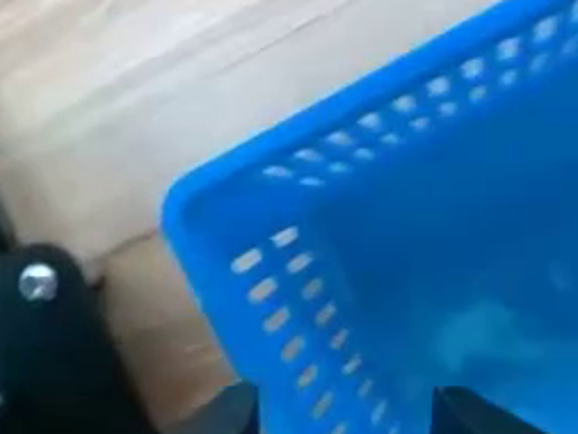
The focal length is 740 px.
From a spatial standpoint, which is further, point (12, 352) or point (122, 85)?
point (122, 85)

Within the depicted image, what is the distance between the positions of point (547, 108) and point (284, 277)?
0.079m

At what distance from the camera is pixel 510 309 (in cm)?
19.9

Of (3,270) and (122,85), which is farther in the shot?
(122,85)

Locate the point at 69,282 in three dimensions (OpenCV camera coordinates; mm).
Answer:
(-54, 16, 183)

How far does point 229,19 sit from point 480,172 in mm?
82

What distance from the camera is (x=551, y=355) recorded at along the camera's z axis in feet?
0.650

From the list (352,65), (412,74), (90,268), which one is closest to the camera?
(412,74)

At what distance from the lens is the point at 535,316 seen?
19.7 centimetres

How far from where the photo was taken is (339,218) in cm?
20.4

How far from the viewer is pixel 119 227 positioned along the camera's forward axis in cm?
22.8

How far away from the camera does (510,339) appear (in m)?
0.200

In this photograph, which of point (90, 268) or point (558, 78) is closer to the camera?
point (558, 78)

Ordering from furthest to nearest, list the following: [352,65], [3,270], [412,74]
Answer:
[352,65], [3,270], [412,74]

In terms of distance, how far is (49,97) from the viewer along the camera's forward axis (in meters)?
0.227

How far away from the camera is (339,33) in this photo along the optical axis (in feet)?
0.680

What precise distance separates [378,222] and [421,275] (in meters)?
0.019

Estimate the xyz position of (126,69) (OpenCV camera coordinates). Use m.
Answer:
(-0.048, -0.043, 0.223)

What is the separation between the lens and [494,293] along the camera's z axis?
0.653 feet

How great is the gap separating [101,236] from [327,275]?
0.242 ft

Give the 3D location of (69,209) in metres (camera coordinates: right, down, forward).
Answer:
(-0.067, -0.002, 0.229)

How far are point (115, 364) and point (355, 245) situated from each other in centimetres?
7.2
